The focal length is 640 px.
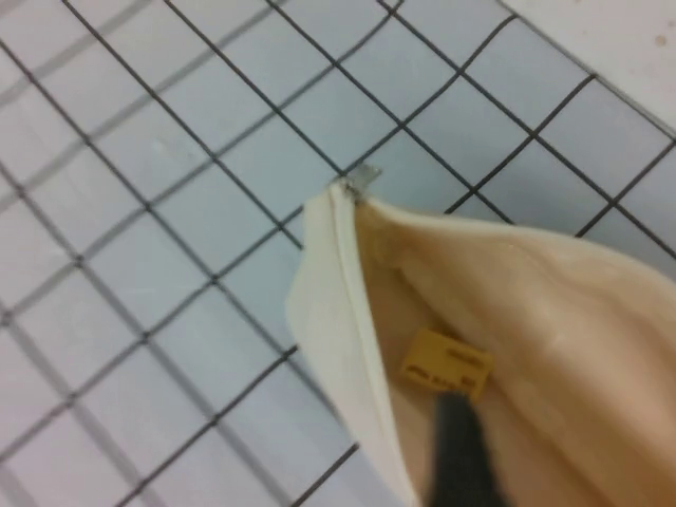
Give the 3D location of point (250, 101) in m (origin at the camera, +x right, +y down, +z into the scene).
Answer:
(-0.048, -0.093, 0.360)

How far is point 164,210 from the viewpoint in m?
0.34

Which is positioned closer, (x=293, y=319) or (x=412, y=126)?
(x=293, y=319)

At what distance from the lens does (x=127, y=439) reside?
0.30 meters

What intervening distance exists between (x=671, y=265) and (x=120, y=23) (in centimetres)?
33.2

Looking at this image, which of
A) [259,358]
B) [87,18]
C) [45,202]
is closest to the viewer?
[259,358]

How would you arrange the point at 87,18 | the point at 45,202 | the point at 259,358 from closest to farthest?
the point at 259,358 → the point at 45,202 → the point at 87,18

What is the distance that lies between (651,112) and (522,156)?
2.98 inches

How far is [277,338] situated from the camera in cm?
31.4

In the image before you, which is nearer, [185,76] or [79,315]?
[79,315]

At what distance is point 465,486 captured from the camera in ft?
0.28

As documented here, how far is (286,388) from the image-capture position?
306 millimetres

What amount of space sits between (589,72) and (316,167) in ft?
0.54

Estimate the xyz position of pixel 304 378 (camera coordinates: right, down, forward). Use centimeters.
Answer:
(-1.5, 5.3, 30.7)

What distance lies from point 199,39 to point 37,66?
0.10 m

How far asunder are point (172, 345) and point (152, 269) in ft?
0.14

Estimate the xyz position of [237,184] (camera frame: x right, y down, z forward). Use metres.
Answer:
(-0.053, -0.045, 0.344)

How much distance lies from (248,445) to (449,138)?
0.638 ft

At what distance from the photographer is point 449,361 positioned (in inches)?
11.67

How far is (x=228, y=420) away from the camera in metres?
0.30

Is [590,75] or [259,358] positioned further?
[590,75]

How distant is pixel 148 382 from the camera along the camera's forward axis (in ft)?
1.02

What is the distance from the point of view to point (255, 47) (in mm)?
372
